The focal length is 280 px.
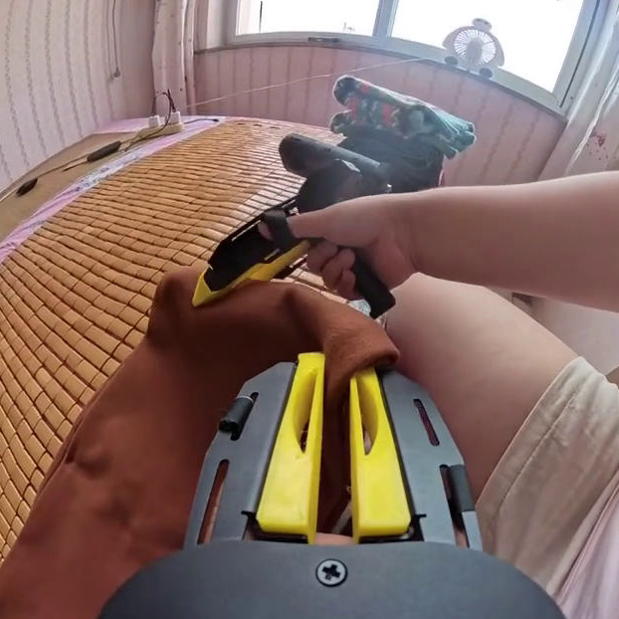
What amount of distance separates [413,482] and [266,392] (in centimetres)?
5.7

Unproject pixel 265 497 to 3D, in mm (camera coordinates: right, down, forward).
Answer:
(-12, 46, 60)

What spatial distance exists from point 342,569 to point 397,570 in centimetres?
1.1

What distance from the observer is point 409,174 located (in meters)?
0.70

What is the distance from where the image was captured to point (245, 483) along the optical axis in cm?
6.3

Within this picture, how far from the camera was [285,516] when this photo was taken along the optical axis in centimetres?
5.5

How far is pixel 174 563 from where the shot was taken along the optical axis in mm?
39

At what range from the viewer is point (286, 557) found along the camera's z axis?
0.136ft

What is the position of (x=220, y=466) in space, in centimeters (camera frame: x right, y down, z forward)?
(-2.7, 4.3, 7.0)

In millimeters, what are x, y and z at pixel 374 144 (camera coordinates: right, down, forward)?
(168, -467, 710)

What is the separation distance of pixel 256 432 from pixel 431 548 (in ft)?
0.19

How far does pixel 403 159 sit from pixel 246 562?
0.85 m

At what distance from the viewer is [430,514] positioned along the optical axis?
0.169ft

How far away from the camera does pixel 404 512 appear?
2.12 inches

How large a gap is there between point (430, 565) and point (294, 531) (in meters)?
0.03

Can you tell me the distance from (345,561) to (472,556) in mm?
27

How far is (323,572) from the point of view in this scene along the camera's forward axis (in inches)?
1.54

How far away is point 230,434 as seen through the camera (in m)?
0.08
